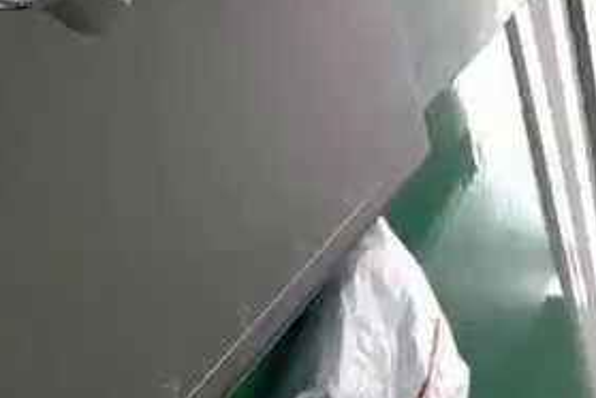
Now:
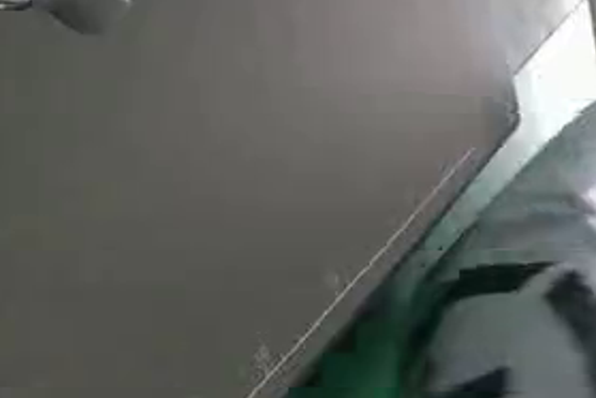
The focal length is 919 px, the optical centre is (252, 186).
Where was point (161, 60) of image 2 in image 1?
[70, 108]
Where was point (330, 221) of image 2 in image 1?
[240, 255]
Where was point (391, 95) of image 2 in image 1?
[301, 132]
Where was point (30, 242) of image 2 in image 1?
out of view
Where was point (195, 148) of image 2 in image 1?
[104, 190]
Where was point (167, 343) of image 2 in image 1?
[78, 377]
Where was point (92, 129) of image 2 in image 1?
[2, 175]
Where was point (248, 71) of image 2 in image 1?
[157, 115]
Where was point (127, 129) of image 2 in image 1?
[36, 174]
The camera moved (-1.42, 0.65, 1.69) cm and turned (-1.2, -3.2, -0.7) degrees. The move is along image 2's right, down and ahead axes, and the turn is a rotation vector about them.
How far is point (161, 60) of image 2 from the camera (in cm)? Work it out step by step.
Match in image 1: (70, 108)
Lens distortion: small
With the camera's turn undone = (70, 108) rotated by (1.2, 3.2, 0.7) degrees = (124, 88)
Parallax in x = 124 - 161 = -37 px
Pixels from centre = 124 - 252 = -128 px
Depth = (focal length * move right - pixels from centre * move ahead) / parallax = (919 * (-1.42) - (-128) * 1.69) / (-37) = (-1304.98 - (-216.32)) / (-37) = -1088.66 / (-37) = 29.4 cm
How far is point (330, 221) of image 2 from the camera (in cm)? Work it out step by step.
Match in image 1: (240, 255)
Lens distortion: small
With the camera's turn undone = (240, 255) rotated by (1.2, 3.2, 0.7) degrees = (291, 236)
Parallax in x = 291 - 330 = -39 px
Pixels from centre = 291 - 252 = 39 px
Depth = (focal length * move right - pixels from centre * move ahead) / parallax = (919 * (-1.42) - 39 * 1.69) / (-39) = (-1304.98 - 65.91) / (-39) = -1370.89 / (-39) = 35.2 cm
